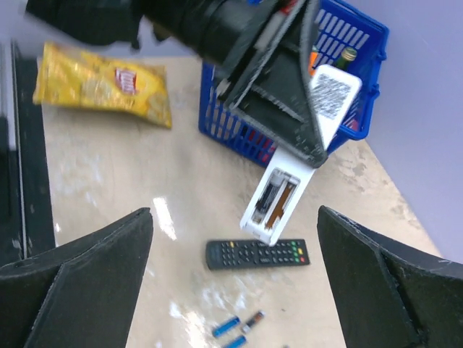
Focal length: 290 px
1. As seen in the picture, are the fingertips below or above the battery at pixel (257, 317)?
above
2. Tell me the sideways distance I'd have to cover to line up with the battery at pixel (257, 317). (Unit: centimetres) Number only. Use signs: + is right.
3.3
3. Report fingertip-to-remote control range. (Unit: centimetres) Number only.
32.7
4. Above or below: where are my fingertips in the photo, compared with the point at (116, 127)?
below
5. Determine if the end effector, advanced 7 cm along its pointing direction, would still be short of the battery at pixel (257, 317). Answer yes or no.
no
